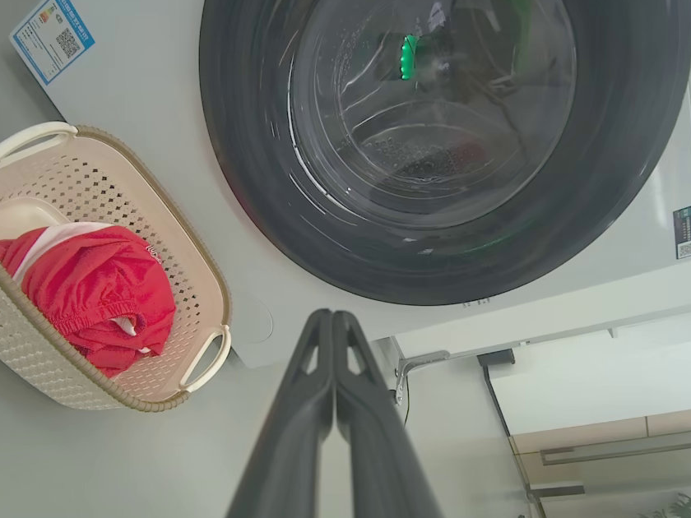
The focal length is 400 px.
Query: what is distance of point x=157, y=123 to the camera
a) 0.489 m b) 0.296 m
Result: a) 0.489 m
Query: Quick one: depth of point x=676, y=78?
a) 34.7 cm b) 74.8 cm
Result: a) 34.7 cm
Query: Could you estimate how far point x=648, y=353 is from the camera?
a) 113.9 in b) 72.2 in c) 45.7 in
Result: a) 113.9 in
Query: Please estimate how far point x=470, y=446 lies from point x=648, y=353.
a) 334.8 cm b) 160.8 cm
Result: b) 160.8 cm
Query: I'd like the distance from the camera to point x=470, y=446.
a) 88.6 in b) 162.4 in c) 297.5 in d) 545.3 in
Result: a) 88.6 in
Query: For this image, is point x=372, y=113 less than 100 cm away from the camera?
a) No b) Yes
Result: b) Yes
